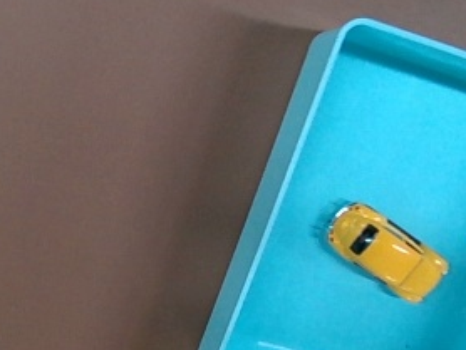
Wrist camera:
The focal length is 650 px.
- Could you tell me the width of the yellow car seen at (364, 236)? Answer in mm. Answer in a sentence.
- The width of the yellow car seen at (364, 236) is 43 mm.
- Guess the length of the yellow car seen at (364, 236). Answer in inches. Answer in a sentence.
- The object referred to as the yellow car seen at (364, 236) is roughly 3.9 in long.
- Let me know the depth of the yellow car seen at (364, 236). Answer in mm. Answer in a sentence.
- Seen from the camera, the yellow car seen at (364, 236) lies at a depth of 516 mm.
